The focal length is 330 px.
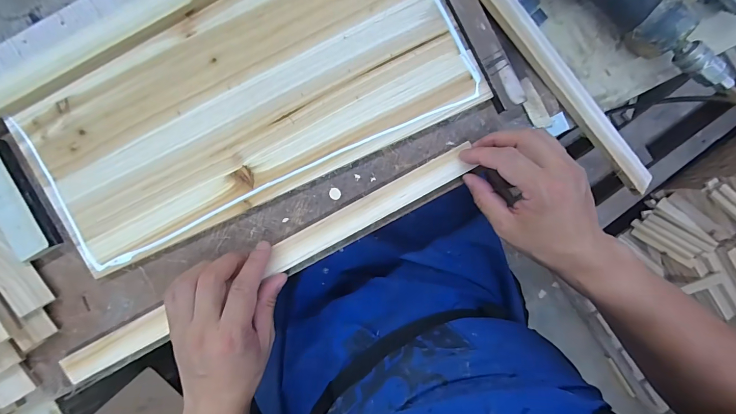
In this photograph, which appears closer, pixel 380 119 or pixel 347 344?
pixel 380 119

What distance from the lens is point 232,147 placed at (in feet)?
1.054

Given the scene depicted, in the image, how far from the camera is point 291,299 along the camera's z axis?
44.2 cm

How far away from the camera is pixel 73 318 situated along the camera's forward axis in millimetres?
328

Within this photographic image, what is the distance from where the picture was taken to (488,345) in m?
0.330

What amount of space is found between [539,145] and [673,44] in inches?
7.06

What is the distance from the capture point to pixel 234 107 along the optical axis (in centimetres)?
32.1

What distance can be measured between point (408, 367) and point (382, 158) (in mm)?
206

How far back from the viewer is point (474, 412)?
23.6 centimetres

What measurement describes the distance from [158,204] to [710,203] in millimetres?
1232

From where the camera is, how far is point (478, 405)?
0.801ft

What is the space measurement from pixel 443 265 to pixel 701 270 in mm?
937

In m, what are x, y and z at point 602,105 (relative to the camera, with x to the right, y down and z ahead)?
(0.256, -0.110, 0.360)

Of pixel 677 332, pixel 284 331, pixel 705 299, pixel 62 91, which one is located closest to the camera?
pixel 677 332

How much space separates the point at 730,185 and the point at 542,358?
89.0 cm

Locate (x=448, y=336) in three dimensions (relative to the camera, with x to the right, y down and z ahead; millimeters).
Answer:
(83, 133, 340)

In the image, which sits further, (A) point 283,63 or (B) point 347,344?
(B) point 347,344

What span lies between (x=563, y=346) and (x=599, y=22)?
0.994 m

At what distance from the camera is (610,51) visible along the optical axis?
1.170 ft

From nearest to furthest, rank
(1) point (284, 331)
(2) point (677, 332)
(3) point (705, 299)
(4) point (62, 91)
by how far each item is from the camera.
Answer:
(2) point (677, 332)
(4) point (62, 91)
(1) point (284, 331)
(3) point (705, 299)

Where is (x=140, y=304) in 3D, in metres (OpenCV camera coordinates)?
(-0.229, 0.098, 0.332)

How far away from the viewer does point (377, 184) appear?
339mm
